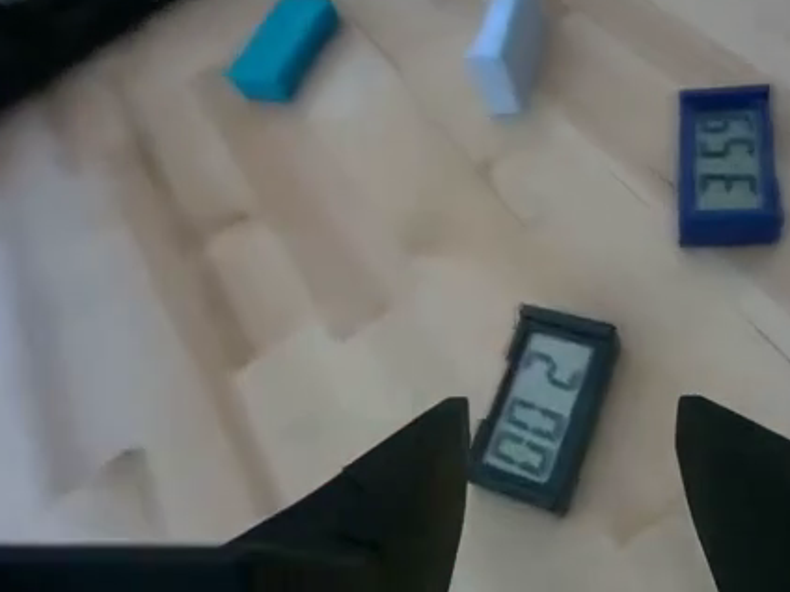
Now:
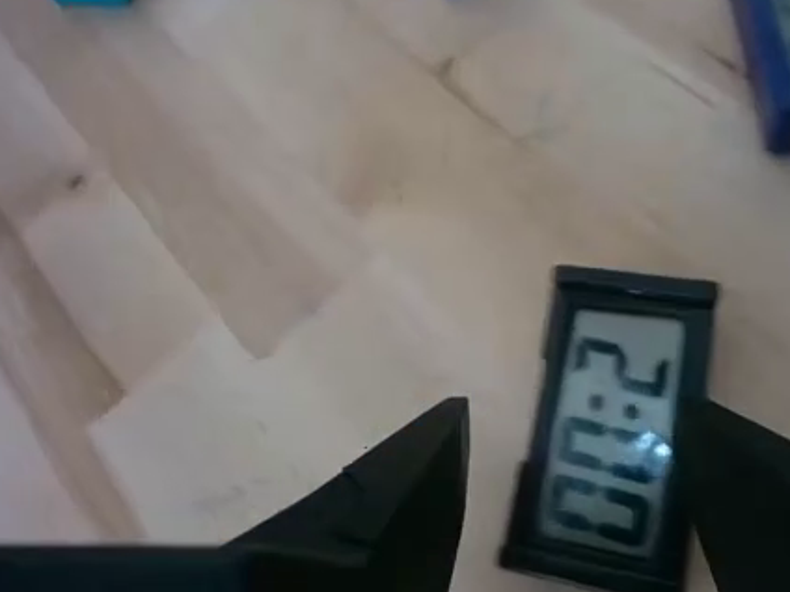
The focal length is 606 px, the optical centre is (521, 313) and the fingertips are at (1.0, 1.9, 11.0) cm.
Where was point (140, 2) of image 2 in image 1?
[296, 102]
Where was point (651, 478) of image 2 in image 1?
[555, 438]
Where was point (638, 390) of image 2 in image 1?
[558, 386]
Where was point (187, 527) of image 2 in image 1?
[285, 447]
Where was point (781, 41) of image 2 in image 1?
[694, 174]
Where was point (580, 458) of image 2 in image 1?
[517, 422]
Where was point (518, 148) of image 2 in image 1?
[521, 226]
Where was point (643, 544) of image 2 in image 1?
[542, 476]
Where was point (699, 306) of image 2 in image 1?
[604, 339]
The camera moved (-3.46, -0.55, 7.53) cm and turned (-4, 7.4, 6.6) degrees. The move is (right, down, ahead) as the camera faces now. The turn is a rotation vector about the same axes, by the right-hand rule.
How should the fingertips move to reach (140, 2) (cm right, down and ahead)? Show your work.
In image 1: (296, 102)
Lens distortion: small
Corrected for the turn = (296, 102) rotated by (4, -7.4, -6.6) degrees = (166, 73)
Shift in y = 73 - 2 = 71 px
Pixels from centre = 73 - 313 = -240 px
Depth = (focal length × move down - pixels from centre × move ahead) / shift = (606 × (-0.55) - (-240) × 7.53) / 71 = (-333.3 - (-1807.2)) / 71 = 1473.9 / 71 = 20.8 cm
Right of the camera ≈ -13.3 cm
Down from the camera ≈ -10.8 cm
From the fingertips = (right, down, depth) - fingertips = (-13.3, -10.8, 20.8) - (1.0, 1.9, 11.0) = (-14.3, -12.7, 9.8) cm
Between the fingers? no
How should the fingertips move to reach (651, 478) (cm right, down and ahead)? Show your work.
In image 1: (555, 438)
Lens distortion: small
Corrected for the turn = (555, 438) rotated by (4, -7.4, -6.6) degrees = (488, 394)
Shift in x = 488 - 651 = -163 px
Pixels from centre = 488 - 521 = -33 px
Depth = (focal length × move right - pixels from centre × move ahead) / shift = (606 × (-3.46) - (-33) × 7.53) / (-163) = (-2096.76 - (-248.49)) / (-163) = -1848.27 / (-163) = 11.3 cm
Right of the camera = (x - centre x) × depth / focal length = (651 - 521) × 11.3 / 606 = 2.4 cm
Down from the camera = (y - centre y) × depth / focal length = (478 - 313) × 11.3 / 606 = 3.1 cm
From the fingertips = (right, down, depth) - fingertips = (2.4, 3.1, 11.3) - (1.0, 1.9, 11.0) = (1.4, 1.2, 0.3) cm
Between the fingers? maybe
